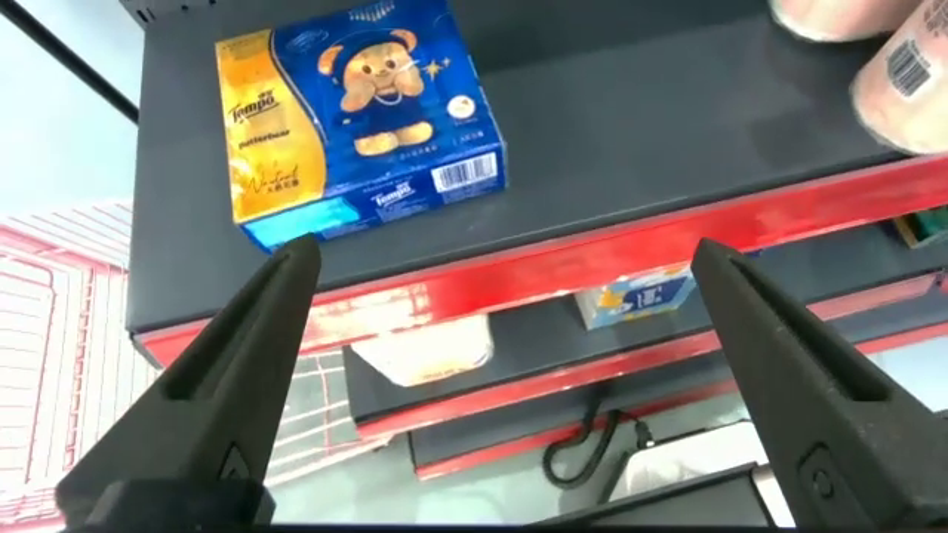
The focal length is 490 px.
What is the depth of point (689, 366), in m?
1.063
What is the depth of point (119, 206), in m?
0.651
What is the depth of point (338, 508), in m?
1.157
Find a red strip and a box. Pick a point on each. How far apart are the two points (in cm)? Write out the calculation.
Red strip: pixel (621, 252), depth ≈ 31.2 cm
Box: pixel (356, 120), depth ≈ 28.5 cm
Gap across the image ≈ 18.1 cm
Depth gap = 31.2 − 28.5 = 2.7 cm
Straight-line distance = √(gap across the image² + depth gap²) = √(18.1² + 2.7²) = 18.3 cm
